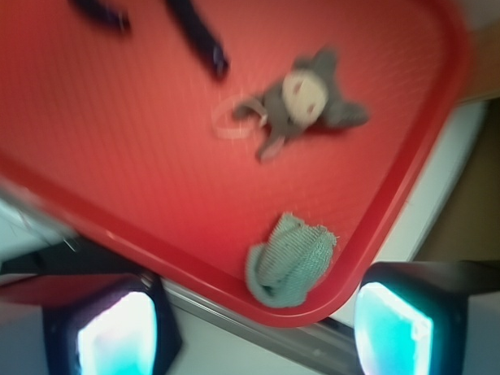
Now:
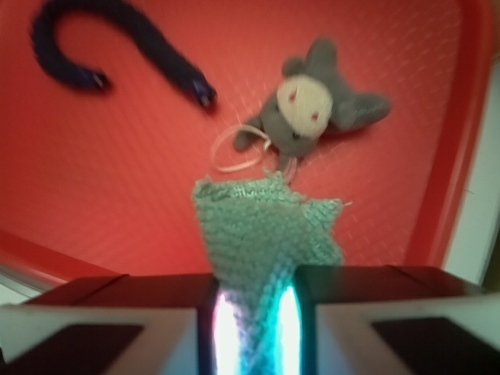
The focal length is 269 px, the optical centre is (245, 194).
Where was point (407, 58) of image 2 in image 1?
[390, 83]
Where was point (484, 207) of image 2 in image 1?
[417, 217]
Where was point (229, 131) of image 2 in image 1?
[232, 99]
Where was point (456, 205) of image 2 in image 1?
[396, 208]
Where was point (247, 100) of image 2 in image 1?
[253, 79]
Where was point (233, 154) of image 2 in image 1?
[229, 120]
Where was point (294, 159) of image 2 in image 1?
[282, 139]
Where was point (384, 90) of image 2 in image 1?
[366, 103]
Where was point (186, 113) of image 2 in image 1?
[196, 75]
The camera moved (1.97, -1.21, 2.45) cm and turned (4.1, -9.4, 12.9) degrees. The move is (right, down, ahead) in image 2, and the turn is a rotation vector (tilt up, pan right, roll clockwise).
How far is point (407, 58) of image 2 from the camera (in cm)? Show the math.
Same point in image 1: (390, 83)
Lens distortion: too large to triangulate
Depth by eye ≈ 17.1 cm
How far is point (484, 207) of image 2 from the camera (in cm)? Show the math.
Same point in image 1: (417, 217)
Lens distortion: too large to triangulate
Depth by eye ≈ 17.8 cm
